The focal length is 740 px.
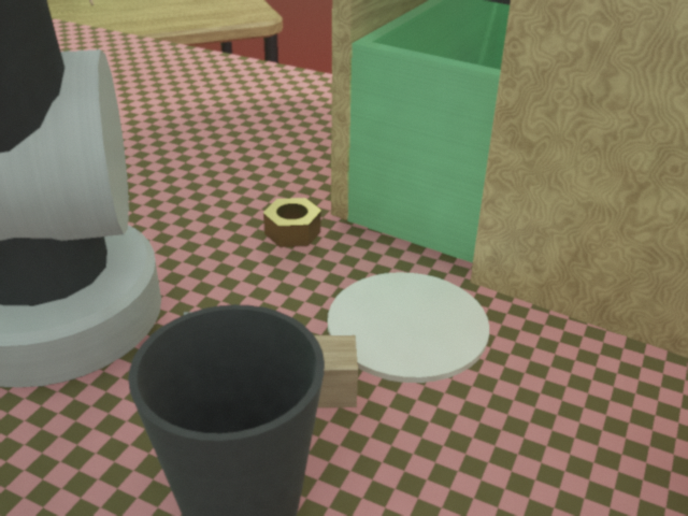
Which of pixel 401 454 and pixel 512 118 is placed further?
pixel 512 118

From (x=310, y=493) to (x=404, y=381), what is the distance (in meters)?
0.082

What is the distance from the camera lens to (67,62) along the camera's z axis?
12.95 inches

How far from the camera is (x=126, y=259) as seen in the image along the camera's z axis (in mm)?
397

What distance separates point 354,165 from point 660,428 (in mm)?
228

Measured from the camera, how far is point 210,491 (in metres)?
0.263

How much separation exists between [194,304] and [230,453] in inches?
7.33

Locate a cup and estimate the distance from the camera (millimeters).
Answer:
(228, 393), 314 millimeters

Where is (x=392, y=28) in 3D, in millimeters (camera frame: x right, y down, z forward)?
(29, -137, 440)

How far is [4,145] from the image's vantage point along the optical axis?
308 millimetres

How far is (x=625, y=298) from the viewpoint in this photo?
0.394 metres

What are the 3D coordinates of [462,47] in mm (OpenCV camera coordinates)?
(88, -155, 546)

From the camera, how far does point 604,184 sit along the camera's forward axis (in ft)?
1.210

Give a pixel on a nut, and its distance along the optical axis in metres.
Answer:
(292, 229), 0.463 metres

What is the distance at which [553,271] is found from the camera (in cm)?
41.0

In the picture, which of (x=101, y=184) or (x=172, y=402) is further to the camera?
(x=101, y=184)

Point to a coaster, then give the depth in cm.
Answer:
(411,327), 40.3 cm

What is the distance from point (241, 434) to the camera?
0.796 feet

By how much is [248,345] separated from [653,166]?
208 mm

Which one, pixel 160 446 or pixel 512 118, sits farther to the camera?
pixel 512 118
